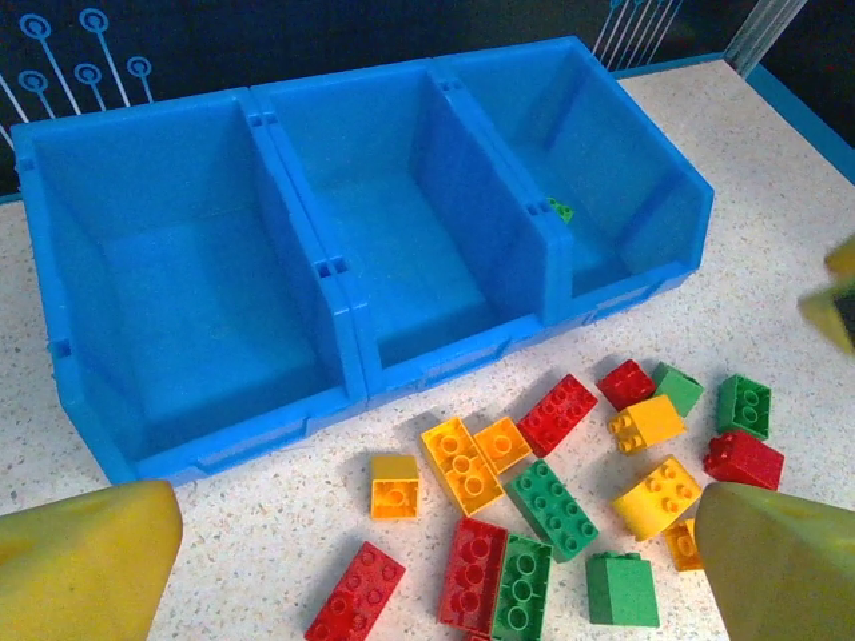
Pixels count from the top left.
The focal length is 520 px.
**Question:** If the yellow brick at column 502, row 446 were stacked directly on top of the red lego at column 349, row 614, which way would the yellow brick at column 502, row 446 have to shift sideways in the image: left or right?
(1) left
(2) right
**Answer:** (1)

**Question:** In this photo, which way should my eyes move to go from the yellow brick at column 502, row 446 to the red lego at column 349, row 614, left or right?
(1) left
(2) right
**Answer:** (1)

